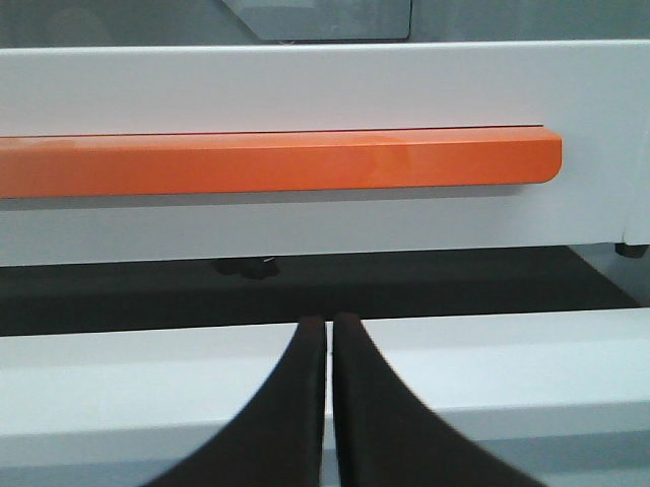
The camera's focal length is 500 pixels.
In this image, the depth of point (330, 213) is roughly 24 cm.
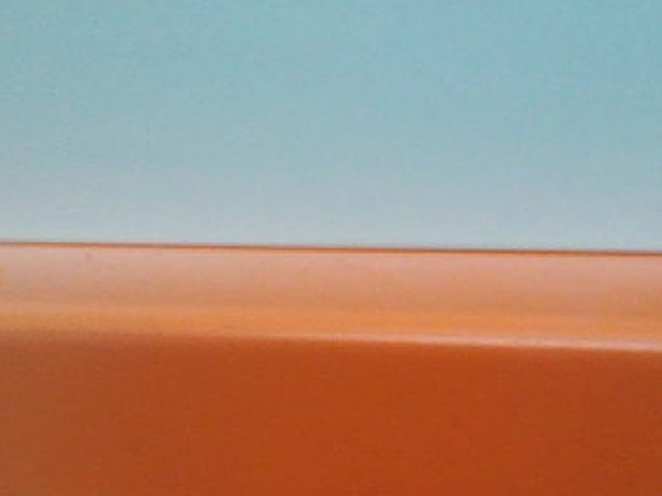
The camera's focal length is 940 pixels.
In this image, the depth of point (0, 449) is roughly 10 cm.
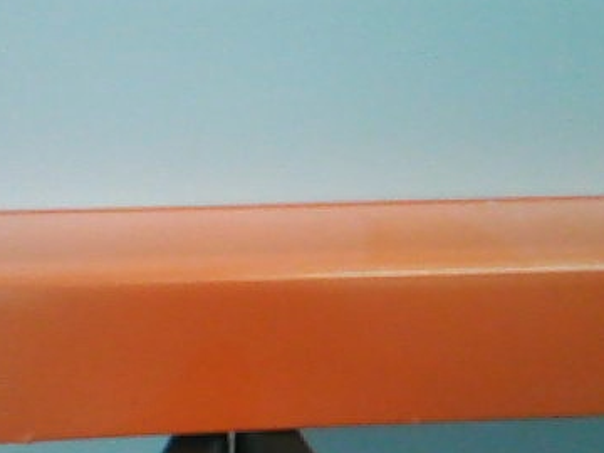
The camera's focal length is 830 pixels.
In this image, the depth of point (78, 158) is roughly 12 cm.
